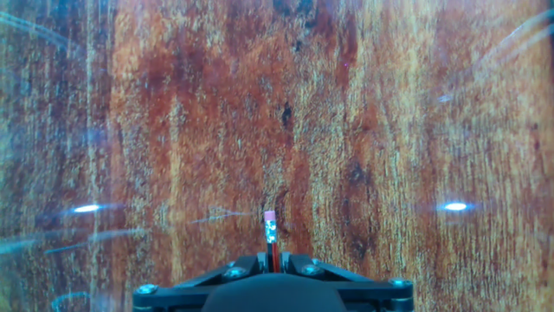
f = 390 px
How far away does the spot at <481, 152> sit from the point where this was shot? The distance between the lens and the spot at <481, 152> is 0.304 metres.
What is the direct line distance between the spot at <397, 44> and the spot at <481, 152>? The distance of the spot at <397, 44> from the spot at <481, 152> is about 0.107 metres.
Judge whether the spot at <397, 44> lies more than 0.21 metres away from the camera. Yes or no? Yes.
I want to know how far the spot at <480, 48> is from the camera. The distance from the camera to the spot at <480, 48> is 0.308 metres.
